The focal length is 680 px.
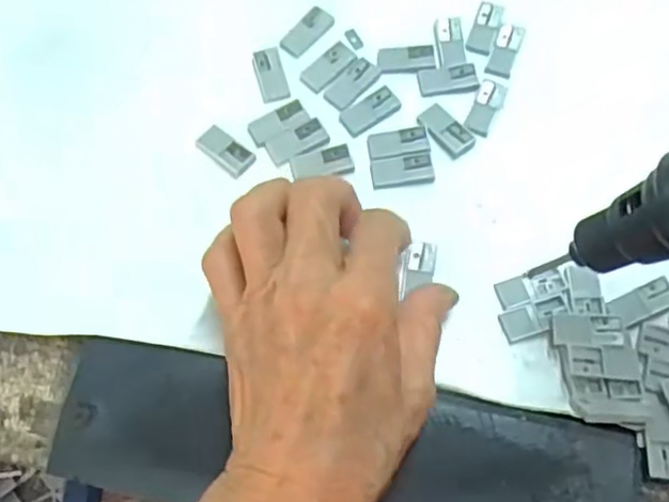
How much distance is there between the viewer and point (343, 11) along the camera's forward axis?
1.137ft

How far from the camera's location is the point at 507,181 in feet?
1.003

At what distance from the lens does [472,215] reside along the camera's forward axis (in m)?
0.300

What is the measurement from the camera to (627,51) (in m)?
0.319

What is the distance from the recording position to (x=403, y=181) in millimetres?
304

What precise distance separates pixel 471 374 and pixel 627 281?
7.8cm

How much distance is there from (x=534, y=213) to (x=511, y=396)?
0.280 feet

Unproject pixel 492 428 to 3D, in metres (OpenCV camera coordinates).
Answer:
(0.059, 0.066, 0.252)

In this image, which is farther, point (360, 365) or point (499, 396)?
point (499, 396)

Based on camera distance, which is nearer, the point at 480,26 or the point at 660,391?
the point at 660,391

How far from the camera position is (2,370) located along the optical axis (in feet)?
0.904

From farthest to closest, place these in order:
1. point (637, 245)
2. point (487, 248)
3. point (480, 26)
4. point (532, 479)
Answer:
point (480, 26) > point (487, 248) > point (532, 479) > point (637, 245)

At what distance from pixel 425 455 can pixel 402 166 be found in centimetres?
12.8

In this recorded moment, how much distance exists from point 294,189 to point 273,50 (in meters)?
0.118

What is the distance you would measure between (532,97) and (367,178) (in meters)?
0.090

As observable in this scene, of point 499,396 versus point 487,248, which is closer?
point 499,396

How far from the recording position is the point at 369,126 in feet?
1.036

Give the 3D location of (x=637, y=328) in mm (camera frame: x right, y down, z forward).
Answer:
(122, 31, 274)

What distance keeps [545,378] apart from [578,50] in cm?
16.1

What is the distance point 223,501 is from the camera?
0.691 feet

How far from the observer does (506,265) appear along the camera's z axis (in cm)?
28.9

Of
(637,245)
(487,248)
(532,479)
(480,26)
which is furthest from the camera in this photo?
(480,26)

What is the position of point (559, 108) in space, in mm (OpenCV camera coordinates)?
(105, -67, 316)
